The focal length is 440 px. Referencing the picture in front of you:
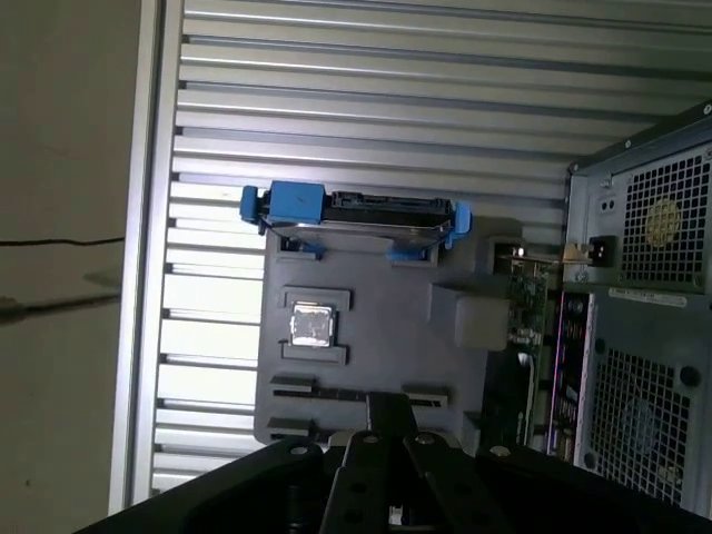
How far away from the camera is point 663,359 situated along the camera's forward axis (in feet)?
0.80

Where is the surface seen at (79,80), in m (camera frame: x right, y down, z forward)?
(-0.764, -0.526, 1.198)

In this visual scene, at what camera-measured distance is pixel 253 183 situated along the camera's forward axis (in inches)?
14.88

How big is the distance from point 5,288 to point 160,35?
3.921 feet

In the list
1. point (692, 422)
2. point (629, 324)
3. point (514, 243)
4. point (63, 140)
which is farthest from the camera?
point (63, 140)

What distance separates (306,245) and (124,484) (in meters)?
0.27

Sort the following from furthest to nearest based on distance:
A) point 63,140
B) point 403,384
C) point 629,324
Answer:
point 63,140, point 403,384, point 629,324

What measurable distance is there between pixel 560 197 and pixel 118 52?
128.5cm

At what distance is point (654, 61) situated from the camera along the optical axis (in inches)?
14.69

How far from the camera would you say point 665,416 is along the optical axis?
0.24m

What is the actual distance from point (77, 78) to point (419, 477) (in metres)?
1.47

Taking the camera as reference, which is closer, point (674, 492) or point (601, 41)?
point (674, 492)

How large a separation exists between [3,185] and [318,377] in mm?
1300

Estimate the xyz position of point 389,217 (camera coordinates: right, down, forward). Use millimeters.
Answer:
(17, -28, 224)

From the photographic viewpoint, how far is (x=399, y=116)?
1.235ft

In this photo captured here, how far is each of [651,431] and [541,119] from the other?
0.26 metres

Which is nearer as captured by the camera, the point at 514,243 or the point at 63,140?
the point at 514,243

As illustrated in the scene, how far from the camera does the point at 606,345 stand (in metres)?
0.30

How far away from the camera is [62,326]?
1.20m

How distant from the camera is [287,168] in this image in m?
0.38

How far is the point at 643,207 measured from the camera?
11.52 inches

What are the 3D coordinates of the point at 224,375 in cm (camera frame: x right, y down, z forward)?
(-11.5, 9.0, 38.1)

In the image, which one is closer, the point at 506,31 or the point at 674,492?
the point at 674,492
